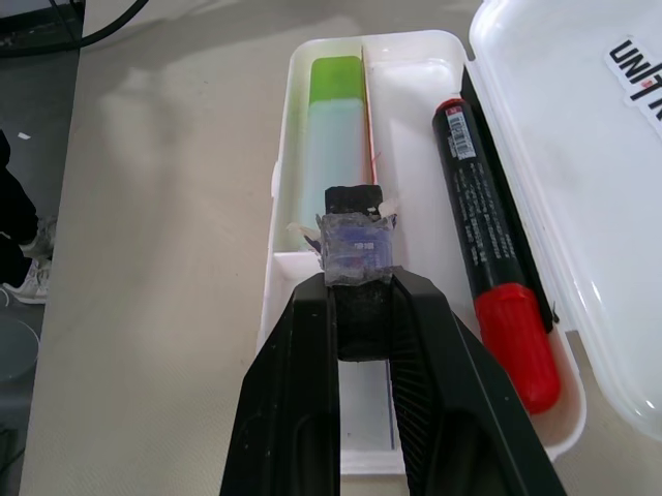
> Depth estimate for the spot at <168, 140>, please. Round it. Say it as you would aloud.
twenty-four centimetres
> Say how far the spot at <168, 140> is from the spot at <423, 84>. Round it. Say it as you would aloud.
fifteen centimetres
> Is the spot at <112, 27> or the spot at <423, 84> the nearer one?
the spot at <423, 84>
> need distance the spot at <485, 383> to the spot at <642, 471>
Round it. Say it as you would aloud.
twelve centimetres
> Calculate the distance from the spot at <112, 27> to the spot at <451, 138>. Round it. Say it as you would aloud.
twenty-seven centimetres
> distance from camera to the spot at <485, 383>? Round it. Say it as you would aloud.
six centimetres
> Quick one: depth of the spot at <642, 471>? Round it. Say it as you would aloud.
thirteen centimetres
